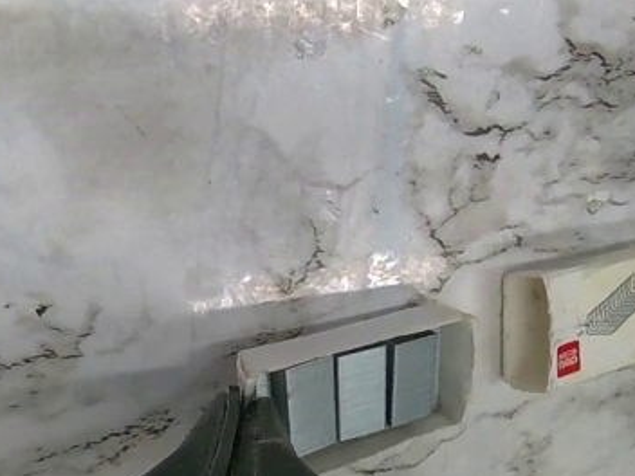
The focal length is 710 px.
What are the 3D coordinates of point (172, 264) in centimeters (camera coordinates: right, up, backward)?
(-3.2, -0.6, -15.2)

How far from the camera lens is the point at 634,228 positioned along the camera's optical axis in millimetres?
200

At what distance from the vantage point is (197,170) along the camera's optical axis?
0.494 feet

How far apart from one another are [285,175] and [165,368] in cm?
5.1

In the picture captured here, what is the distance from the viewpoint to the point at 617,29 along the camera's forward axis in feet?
0.605

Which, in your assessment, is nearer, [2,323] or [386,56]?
[2,323]

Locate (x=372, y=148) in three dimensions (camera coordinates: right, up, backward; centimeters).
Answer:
(1.2, 2.0, -16.5)

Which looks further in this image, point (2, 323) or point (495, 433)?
point (495, 433)

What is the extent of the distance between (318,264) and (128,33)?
64 millimetres

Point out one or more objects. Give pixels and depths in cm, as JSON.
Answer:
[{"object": "open cream tray", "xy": [453, 366], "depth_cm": 16.9}]

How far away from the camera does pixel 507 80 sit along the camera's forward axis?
0.576 ft

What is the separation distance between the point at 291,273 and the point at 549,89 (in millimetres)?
78

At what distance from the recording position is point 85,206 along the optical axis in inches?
5.63

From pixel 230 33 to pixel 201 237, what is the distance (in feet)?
0.138

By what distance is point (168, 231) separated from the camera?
0.151m

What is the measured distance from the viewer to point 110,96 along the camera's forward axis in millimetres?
141

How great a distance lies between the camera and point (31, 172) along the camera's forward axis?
0.453 feet

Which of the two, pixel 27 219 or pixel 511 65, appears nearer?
pixel 27 219
